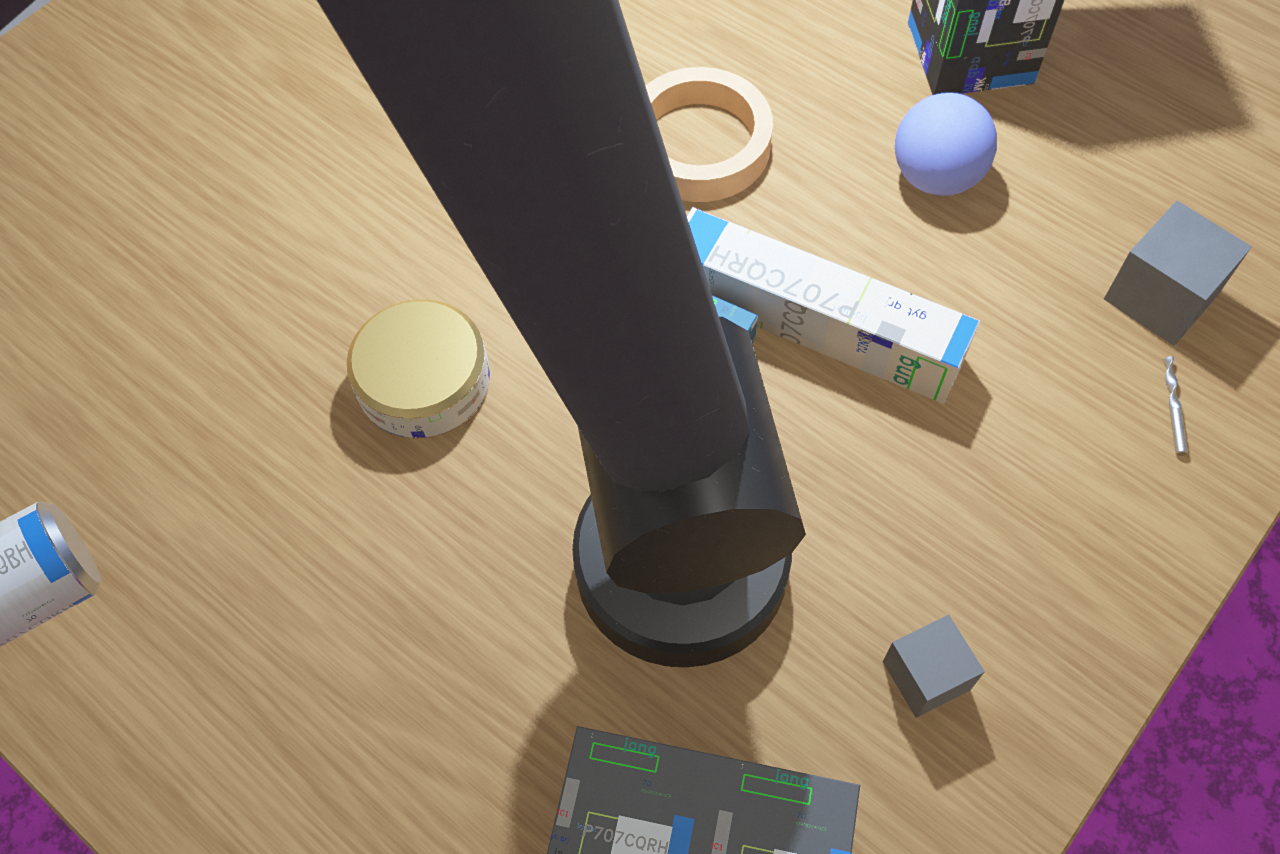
(1) Estimate the distance from the camera to the point at (643,742). Roughly is fine.
Solution: 600 mm
(2) Estimate the distance from the camera to the box at (834,308). Roughly is fine.
Solution: 758 mm
(3) Estimate the distance from the camera to the cube at (932,665). Roughly is fine.
Solution: 664 mm
(4) Estimate the distance from the camera to the can at (418,368). Roughly is fine.
Solution: 758 mm
(5) Estimate the distance from the camera to the point at (460,243). Roughly is fine.
Solution: 843 mm
(6) Estimate the distance from the camera to the point at (962,322). Roughly is fine.
Solution: 751 mm
